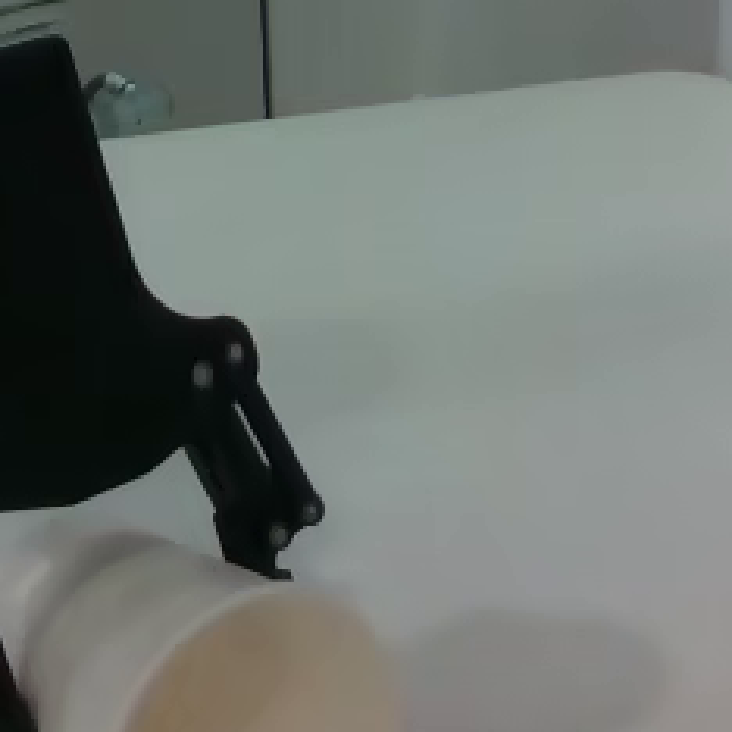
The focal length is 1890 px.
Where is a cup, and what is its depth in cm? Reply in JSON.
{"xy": [195, 711], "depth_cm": 40.9}
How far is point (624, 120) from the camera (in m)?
0.87
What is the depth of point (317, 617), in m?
0.42
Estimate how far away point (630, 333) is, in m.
0.67
